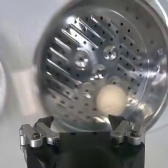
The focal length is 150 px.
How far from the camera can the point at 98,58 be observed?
1.164 feet

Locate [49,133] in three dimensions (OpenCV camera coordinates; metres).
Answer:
(-0.035, 0.051, 0.151)

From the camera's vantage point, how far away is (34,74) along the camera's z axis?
0.252m

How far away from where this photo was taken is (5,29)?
1.333 feet

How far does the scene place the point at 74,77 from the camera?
338mm

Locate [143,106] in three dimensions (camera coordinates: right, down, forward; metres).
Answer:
(0.143, 0.055, 0.368)

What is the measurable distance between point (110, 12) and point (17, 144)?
0.447 meters

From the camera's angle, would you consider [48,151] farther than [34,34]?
No

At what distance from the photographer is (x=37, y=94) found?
25.6 centimetres

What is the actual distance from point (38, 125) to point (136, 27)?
12.45 inches

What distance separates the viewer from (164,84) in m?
0.359

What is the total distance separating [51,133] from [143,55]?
0.327 m

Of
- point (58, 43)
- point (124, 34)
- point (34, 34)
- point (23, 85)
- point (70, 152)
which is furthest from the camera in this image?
point (34, 34)

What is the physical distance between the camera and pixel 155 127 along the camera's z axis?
2.059 ft

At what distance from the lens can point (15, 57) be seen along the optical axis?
423 millimetres

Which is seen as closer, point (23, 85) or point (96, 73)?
point (23, 85)

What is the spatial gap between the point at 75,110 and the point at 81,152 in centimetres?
21.4
